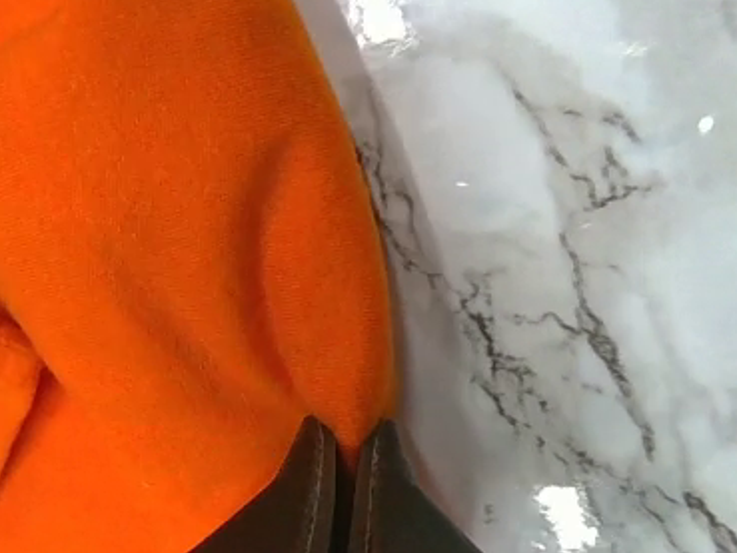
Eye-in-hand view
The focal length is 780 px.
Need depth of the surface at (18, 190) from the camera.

Estimated at 0.138 m.

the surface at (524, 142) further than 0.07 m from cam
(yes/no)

Yes.

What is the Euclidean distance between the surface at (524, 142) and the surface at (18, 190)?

Around 0.090 m, point to point.

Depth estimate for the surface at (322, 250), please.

About 0.133 m.

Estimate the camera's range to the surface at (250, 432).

The surface at (250, 432) sits about 0.143 m away.

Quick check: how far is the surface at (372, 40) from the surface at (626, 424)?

I get 0.089 m.

